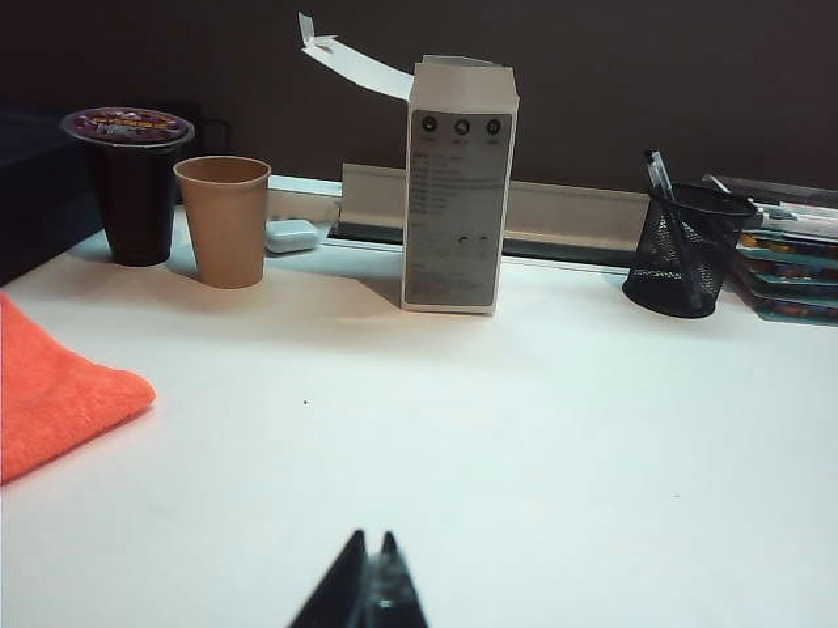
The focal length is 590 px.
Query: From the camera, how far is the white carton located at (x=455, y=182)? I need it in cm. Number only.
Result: 44.2
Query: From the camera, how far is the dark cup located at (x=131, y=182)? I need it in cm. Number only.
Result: 46.7
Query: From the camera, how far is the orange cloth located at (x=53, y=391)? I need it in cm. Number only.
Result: 34.0
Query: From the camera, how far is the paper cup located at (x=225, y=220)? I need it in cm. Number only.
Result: 46.6
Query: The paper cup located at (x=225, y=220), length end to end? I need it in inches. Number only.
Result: 4.4
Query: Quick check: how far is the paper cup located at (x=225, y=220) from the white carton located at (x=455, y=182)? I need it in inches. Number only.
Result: 7.1
